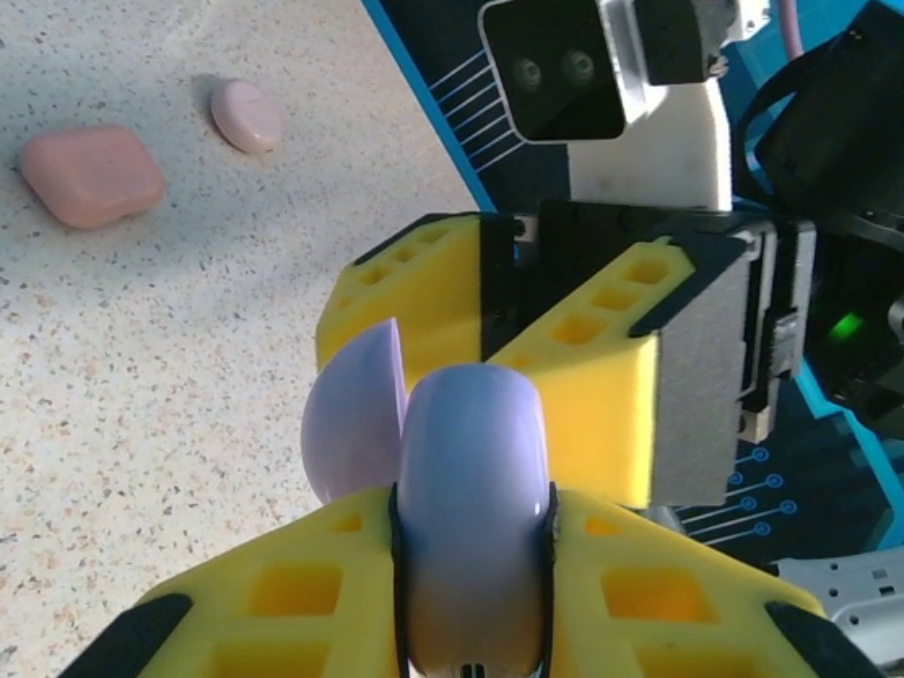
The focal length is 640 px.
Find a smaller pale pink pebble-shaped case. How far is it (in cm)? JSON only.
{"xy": [247, 114], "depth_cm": 39.3}
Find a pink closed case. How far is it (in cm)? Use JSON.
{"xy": [91, 174], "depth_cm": 27.8}
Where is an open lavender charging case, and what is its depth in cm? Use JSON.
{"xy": [472, 509], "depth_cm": 7.5}
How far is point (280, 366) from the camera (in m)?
0.35
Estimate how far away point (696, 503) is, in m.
0.14
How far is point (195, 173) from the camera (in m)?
0.36
